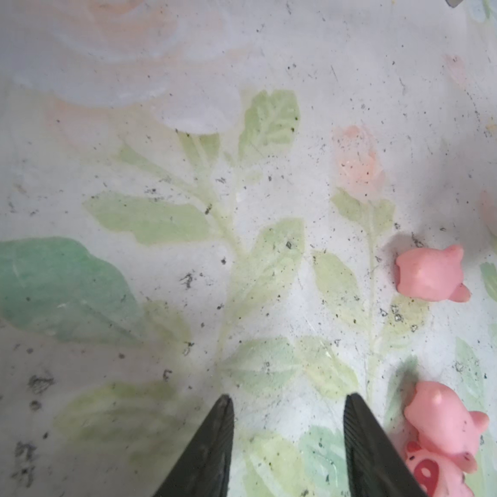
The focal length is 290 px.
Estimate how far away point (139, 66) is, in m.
0.13
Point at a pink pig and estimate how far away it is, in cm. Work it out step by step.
Position in the image: (448, 427)
Endpoints: (432, 451), (461, 401)
Size in the image = sqrt((461 - 432)**2 + (451 - 401)**2) = 58 px
Real size ~ 3.0 cm
Distance from the camera = focal length * real size / size in the image = 290 * 3.0 / 58 = 15.0 cm
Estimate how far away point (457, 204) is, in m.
0.24
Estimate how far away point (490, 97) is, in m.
0.30
